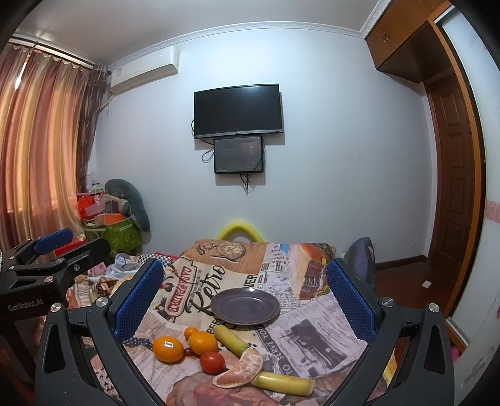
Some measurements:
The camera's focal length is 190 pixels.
**Question:** Rotating the image by a full turn, which half holds the air conditioner, left or right?
**Answer:** Left

**Question:** If a marble started at the air conditioner and rolled straight toward the right edge of the photo, would it cross the photo's centre line?
**Answer:** Yes

